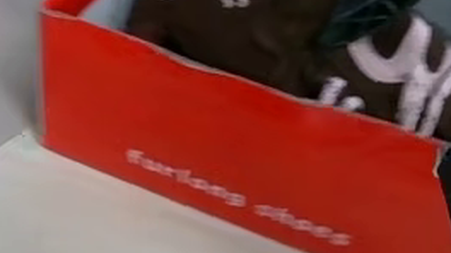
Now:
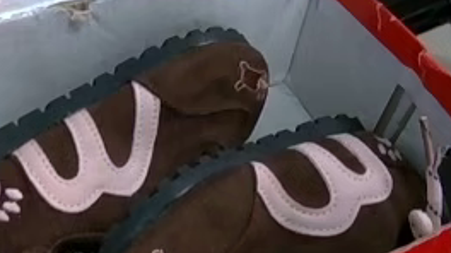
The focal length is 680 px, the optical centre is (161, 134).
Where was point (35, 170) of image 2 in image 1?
moved
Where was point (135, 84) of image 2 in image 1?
moved
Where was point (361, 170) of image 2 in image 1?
moved
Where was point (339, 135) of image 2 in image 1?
moved
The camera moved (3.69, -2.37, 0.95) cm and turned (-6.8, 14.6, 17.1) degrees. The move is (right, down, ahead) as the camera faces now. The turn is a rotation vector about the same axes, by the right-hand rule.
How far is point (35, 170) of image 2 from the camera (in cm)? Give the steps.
In image 1: it moved, so can't triangulate
Depth by eye ≈ 21.9 cm
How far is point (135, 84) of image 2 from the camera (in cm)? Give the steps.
In image 1: it moved, so can't triangulate
Depth by eye ≈ 23.7 cm
